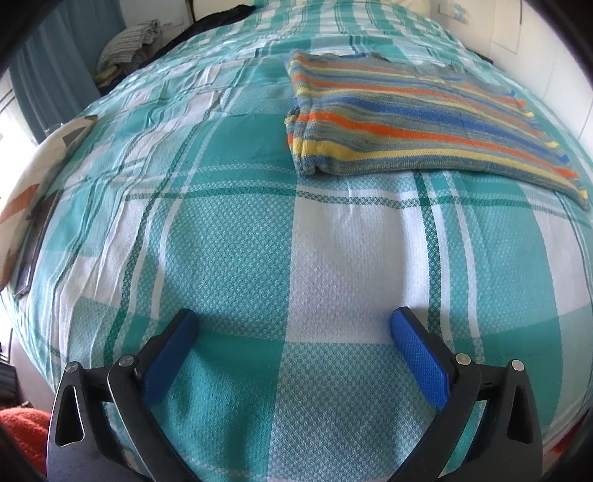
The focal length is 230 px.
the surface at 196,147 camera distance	15.1 centimeters
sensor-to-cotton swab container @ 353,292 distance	not visible
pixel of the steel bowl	no steel bowl in this image
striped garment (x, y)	419,122
